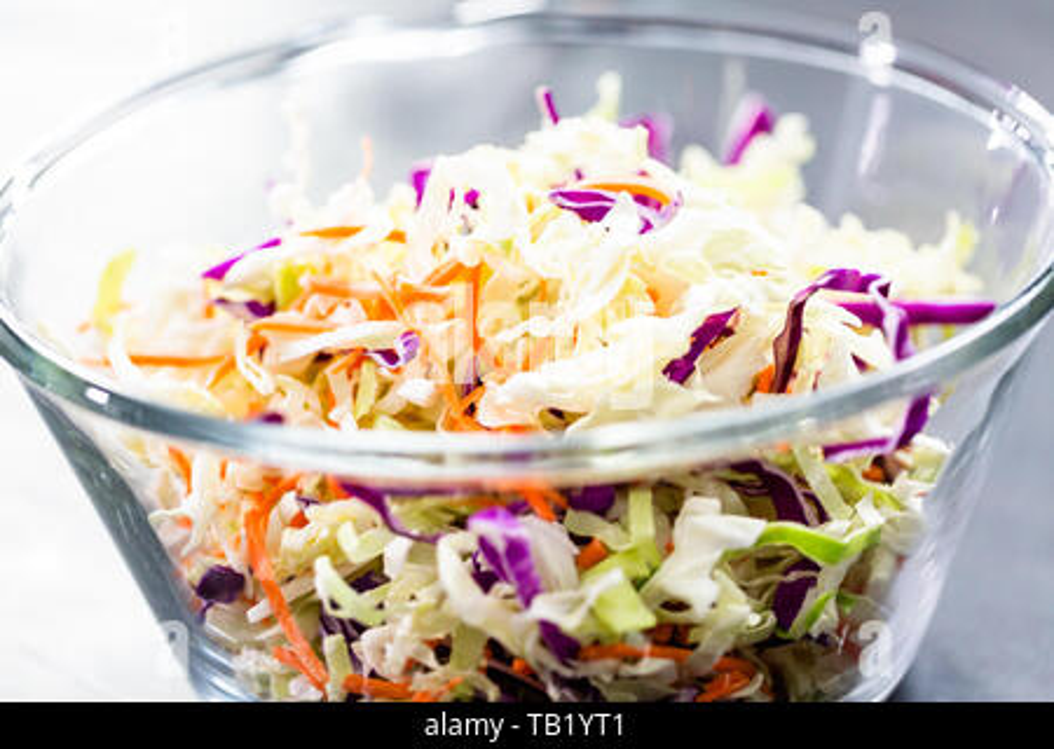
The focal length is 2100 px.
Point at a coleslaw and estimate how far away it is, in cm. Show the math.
Location: (558, 356)
Edge pixels: (137, 448), (938, 399)
Size in the image = sqrt((938 - 137)^2 + (448 - 399)^2) = 802 px
True size: about 16.1 cm
Distance from the camera = focal length * true size / size in the image = 2100 * 16.1 / 802 = 42.2 cm
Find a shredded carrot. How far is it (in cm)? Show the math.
Location: (277, 595)
Edge pixels: (249, 509), (322, 691)
Size in the image = sqrt((322 - 249)^2 + (691 - 509)^2) = 196 px
True size: about 3.9 cm
Distance from the camera = focal length * true size / size in the image = 2100 * 3.9 / 196 = 41.8 cm
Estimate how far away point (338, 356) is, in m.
0.442
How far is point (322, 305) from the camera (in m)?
0.454
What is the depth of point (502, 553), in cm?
38.7
